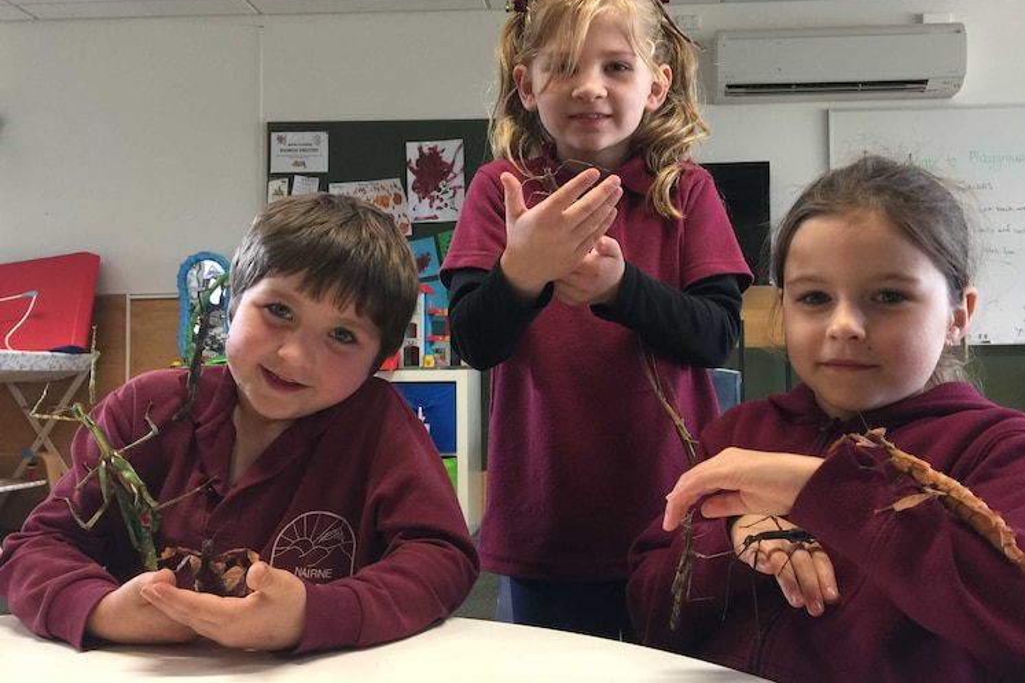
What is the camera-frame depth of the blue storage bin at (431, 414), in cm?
327.3
